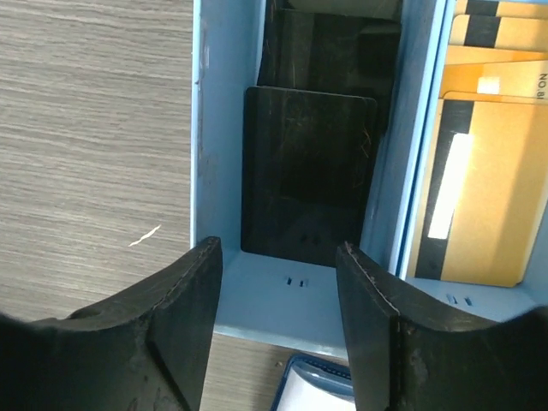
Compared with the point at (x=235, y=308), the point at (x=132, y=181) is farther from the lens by 2.6 inches.
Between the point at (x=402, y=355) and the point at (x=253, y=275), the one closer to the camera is the point at (x=402, y=355).
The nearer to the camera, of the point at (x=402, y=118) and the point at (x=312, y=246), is the point at (x=402, y=118).
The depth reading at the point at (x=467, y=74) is 6.5 inches.
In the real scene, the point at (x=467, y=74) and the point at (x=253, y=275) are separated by 5.3 inches, point to point.
